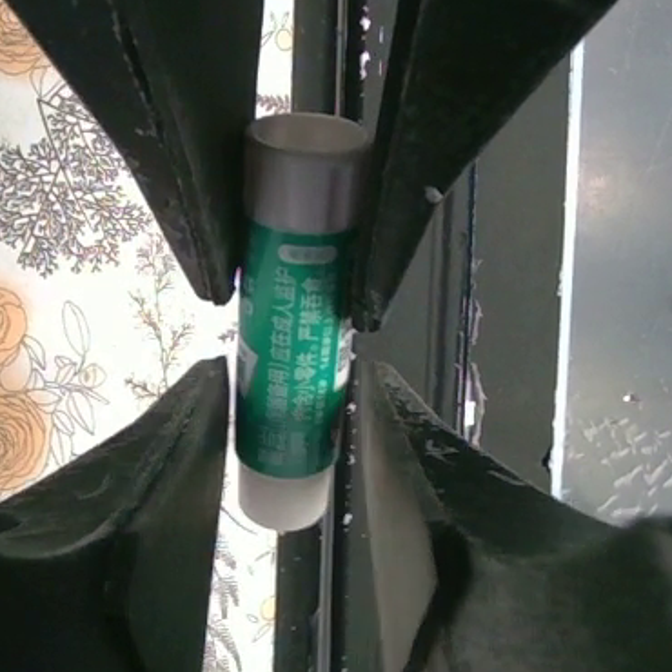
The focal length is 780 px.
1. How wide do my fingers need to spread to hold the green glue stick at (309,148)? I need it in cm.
1.7
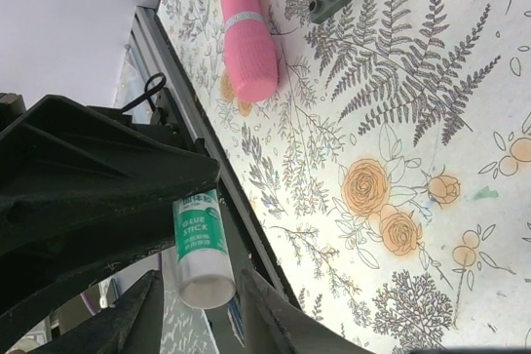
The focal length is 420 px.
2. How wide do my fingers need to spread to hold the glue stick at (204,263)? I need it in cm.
1.8
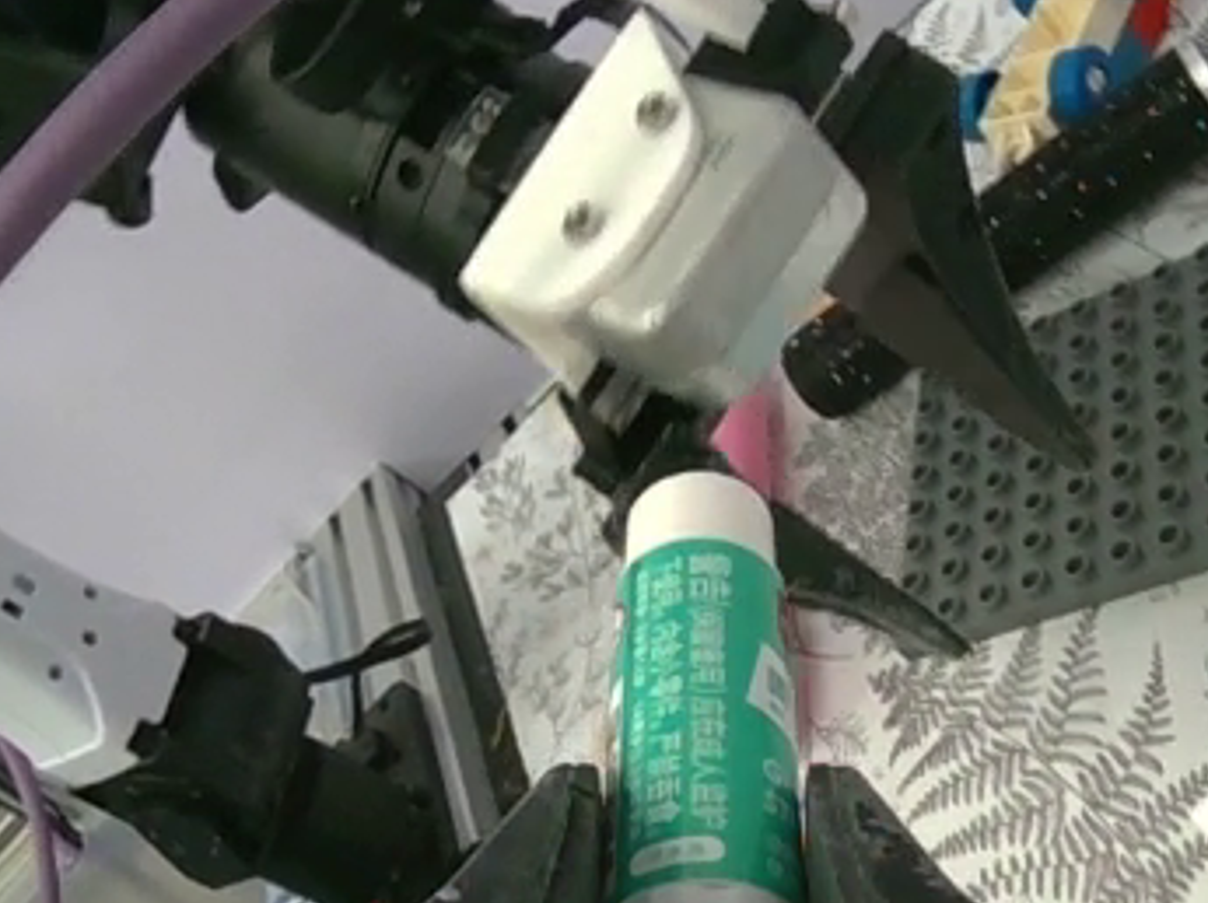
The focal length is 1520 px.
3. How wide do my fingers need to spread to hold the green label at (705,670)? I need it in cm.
1.7
